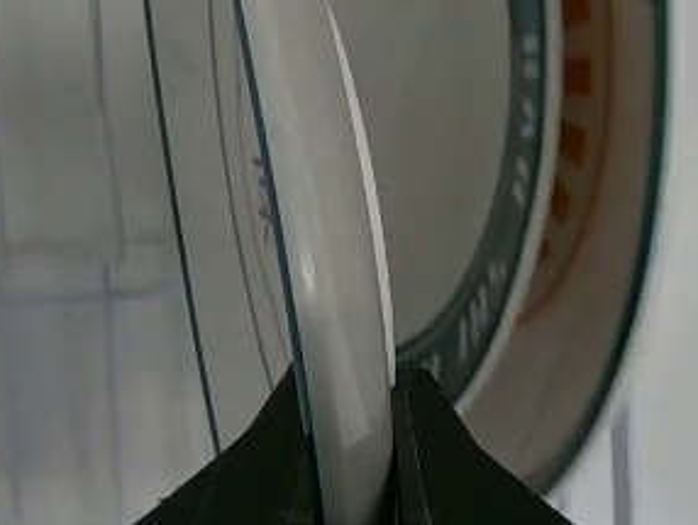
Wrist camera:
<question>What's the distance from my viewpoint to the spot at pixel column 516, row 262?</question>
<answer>6.5 in</answer>
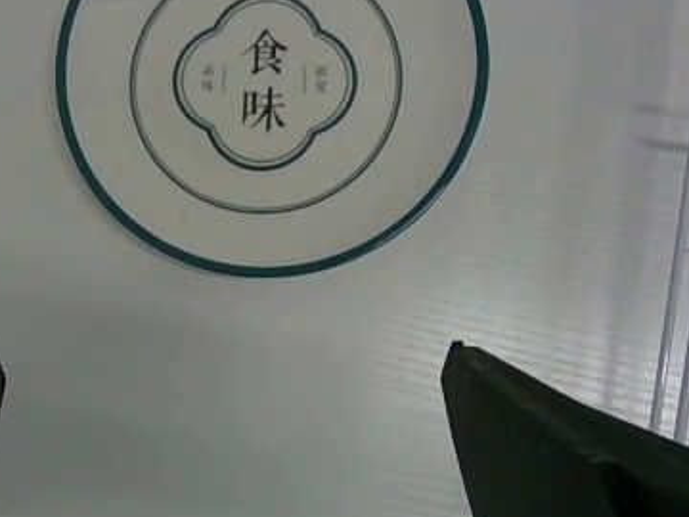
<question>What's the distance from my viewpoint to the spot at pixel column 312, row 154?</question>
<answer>12.7 in</answer>
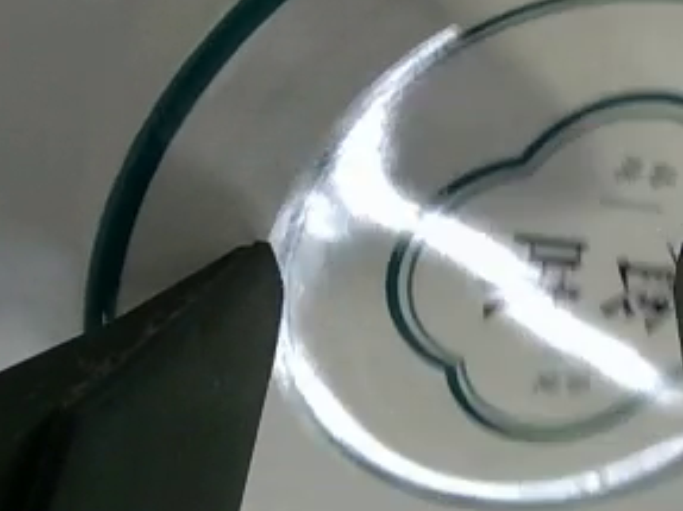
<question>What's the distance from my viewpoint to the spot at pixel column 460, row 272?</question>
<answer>6.7 in</answer>
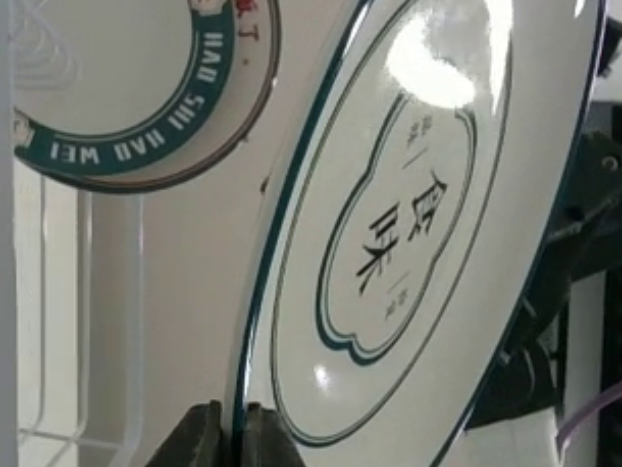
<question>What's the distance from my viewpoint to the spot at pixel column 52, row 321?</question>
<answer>30.3 in</answer>
